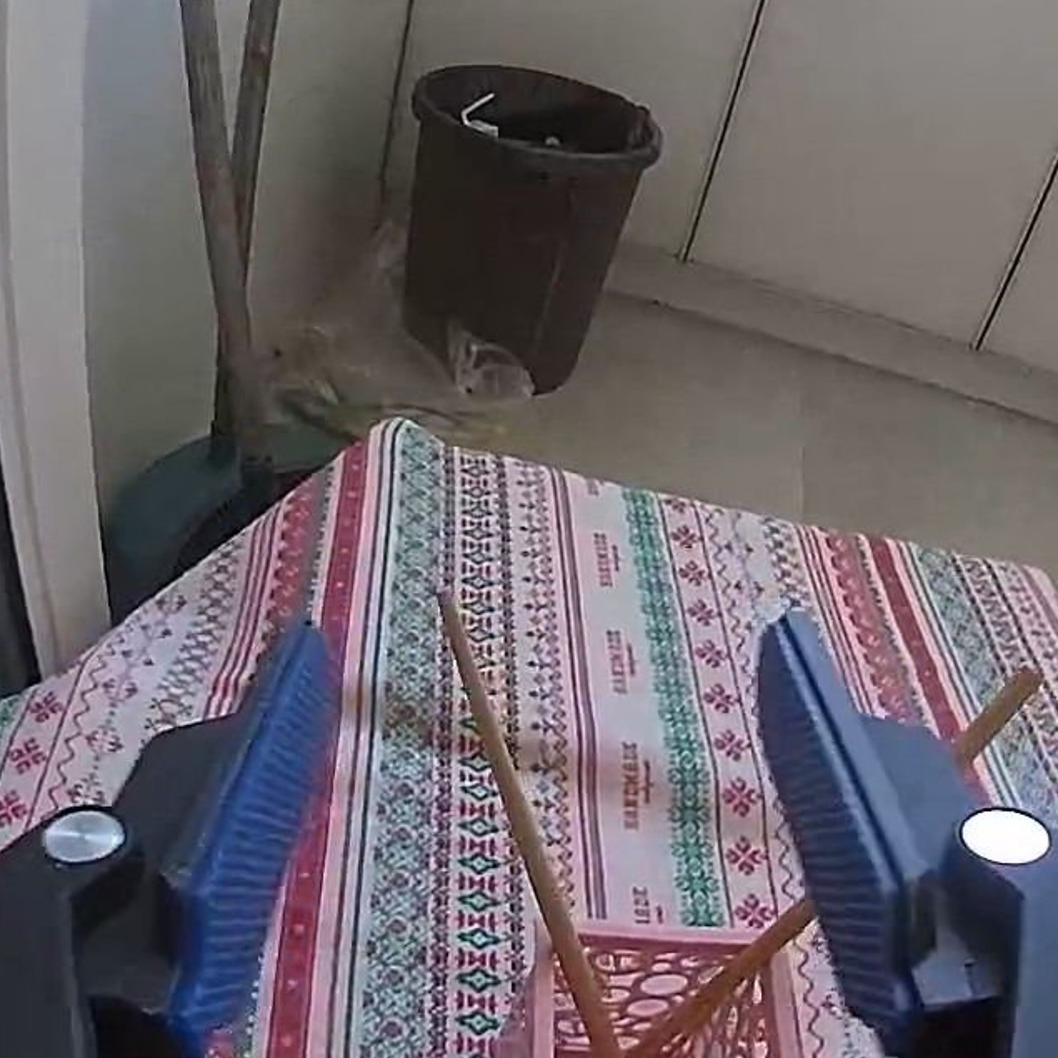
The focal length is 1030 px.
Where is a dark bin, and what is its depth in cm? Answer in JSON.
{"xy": [519, 214], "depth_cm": 96.9}
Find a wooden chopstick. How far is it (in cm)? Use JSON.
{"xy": [593, 988], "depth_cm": 25.9}
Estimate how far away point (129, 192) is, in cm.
61.2
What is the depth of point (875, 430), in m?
1.22
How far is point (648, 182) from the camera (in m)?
1.23
